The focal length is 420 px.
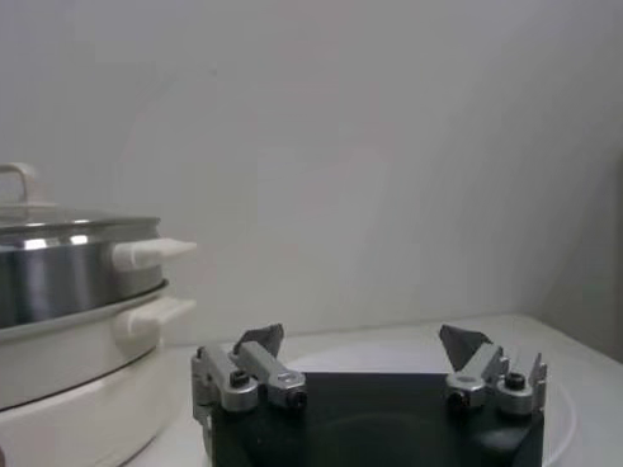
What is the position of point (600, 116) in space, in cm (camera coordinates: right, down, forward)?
(52.2, -21.2, 70.7)

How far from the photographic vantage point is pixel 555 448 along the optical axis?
332 millimetres

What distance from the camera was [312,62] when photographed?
70.6cm

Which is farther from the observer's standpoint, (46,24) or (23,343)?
(46,24)

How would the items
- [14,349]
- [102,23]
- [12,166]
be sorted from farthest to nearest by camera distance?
1. [102,23]
2. [12,166]
3. [14,349]

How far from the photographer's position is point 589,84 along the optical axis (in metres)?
0.70

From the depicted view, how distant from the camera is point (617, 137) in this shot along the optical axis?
71.0cm

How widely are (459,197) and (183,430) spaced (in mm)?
555

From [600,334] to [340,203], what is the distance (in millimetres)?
553

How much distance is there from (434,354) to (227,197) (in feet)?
1.39

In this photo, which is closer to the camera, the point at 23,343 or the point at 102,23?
the point at 23,343

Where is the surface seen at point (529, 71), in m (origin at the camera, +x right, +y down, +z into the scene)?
(0.385, -0.285, 0.701)

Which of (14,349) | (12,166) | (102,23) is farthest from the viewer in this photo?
(102,23)

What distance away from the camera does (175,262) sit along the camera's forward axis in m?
0.73

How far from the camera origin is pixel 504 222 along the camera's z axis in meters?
0.72

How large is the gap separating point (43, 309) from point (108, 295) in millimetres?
49

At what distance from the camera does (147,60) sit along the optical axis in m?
0.71

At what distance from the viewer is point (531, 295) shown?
0.73m

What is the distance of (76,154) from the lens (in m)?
0.73

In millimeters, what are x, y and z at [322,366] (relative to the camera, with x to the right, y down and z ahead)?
(17, 185, 581)

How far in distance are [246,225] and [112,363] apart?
1.264 feet

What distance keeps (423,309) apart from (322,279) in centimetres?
18.9

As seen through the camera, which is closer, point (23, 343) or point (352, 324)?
point (23, 343)
